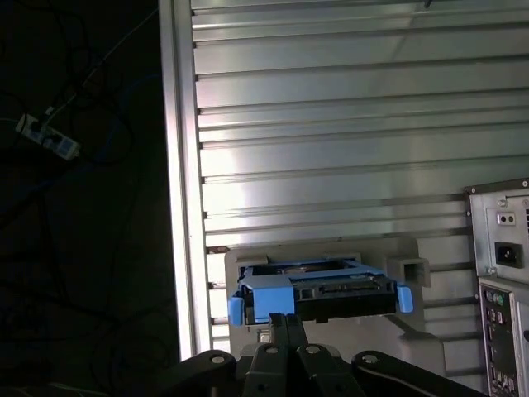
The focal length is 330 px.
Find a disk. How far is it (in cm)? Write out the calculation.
Location: (321, 292)
Opposite edges: (228, 299), (403, 284)
Apparent size = sqrt((403 - 228)^2 + (299 - 284)^2) = 176 px
Physical size ≈ 11.7 cm
Depth = focal length * physical size / apparent size = 330 * 11.7 / 176 = 21.9 cm
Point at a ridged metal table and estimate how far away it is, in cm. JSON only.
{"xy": [331, 124], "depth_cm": 37.8}
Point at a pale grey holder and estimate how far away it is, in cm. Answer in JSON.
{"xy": [409, 272], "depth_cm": 34.5}
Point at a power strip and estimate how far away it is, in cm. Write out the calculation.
Location: (45, 136)
Opposite edges: (19, 121), (78, 155)
Apparent size = sqrt((78 - 19)^2 + (155 - 121)^2) = 68 px
Physical size ≈ 24.7 cm
Depth = focal length * physical size / apparent size = 330 * 24.7 / 68 = 119.9 cm
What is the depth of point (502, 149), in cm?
38.0
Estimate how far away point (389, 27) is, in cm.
38.4
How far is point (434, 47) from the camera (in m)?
0.38
